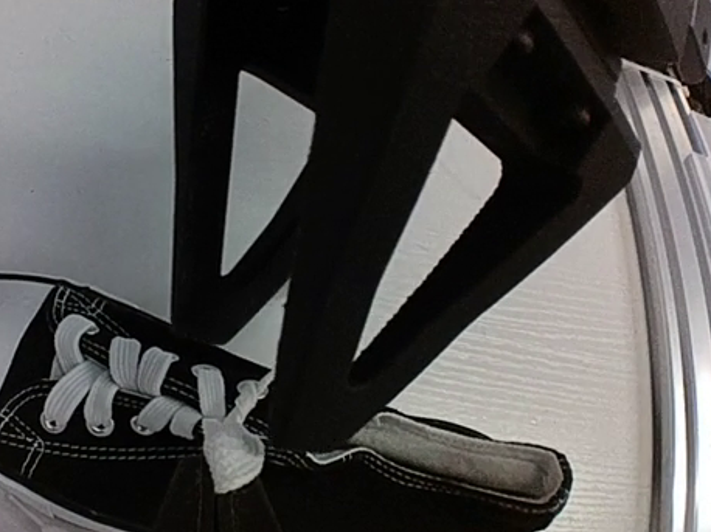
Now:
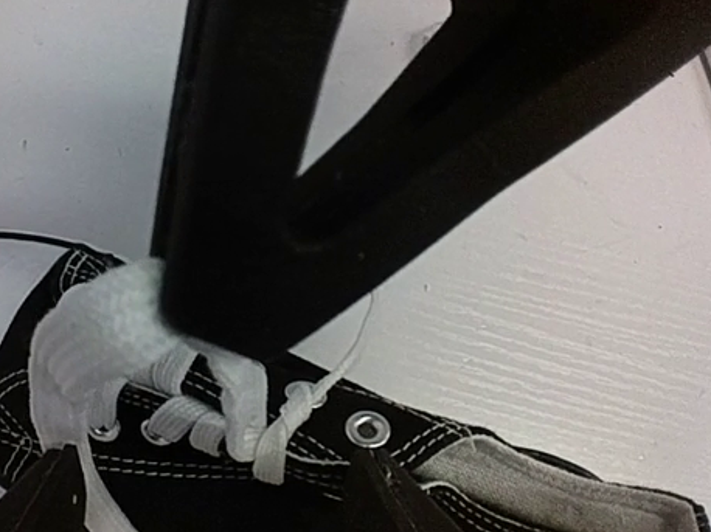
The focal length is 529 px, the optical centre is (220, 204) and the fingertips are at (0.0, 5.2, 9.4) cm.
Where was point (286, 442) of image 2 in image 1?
[242, 425]
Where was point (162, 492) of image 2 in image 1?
[149, 472]
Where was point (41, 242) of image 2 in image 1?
[27, 281]
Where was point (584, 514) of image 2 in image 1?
[474, 464]
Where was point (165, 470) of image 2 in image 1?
[151, 454]
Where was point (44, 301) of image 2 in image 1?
[42, 329]
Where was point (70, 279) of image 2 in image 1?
[60, 311]
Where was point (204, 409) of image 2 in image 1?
[179, 405]
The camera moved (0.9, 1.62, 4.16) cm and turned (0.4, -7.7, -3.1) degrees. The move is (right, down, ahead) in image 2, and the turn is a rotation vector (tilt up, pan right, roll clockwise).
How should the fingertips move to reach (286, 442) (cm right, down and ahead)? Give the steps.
Same point in image 1: (242, 425)
Lens distortion: too large to triangulate
Depth by eye ~ 10.0 cm
Right of the camera ~ 1.3 cm
Down from the camera ~ 4.9 cm
From the fingertips = (right, down, depth) - fingertips = (1.3, 4.9, 10.0) - (0.0, 5.2, 9.4) = (1.3, -0.3, 0.6) cm
Between the fingers? maybe
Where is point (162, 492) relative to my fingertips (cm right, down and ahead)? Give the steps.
Same point in image 1: (149, 472)
Lens distortion: noticeable, but triangulation still works here
With the camera's turn undone = (149, 472) rotated by (-0.4, 7.7, 3.1) degrees = (206, 471)
Parallax in x = 206 - 162 = 44 px
Pixels from centre = 206 - 220 = -14 px
Depth = (focal length * move right - pixels from centre * move ahead) / parallax = (529 * 0.9 - (-14) * 4.16) / 44 = (476.1 - (-58.24)) / 44 = 534.34 / 44 = 12.1 cm
Right of the camera ~ -1.5 cm
Down from the camera ~ 7.4 cm
From the fingertips = (right, down, depth) - fingertips = (-1.5, 7.4, 12.1) - (0.0, 5.2, 9.4) = (-1.5, 2.2, 2.7) cm
Between the fingers? no
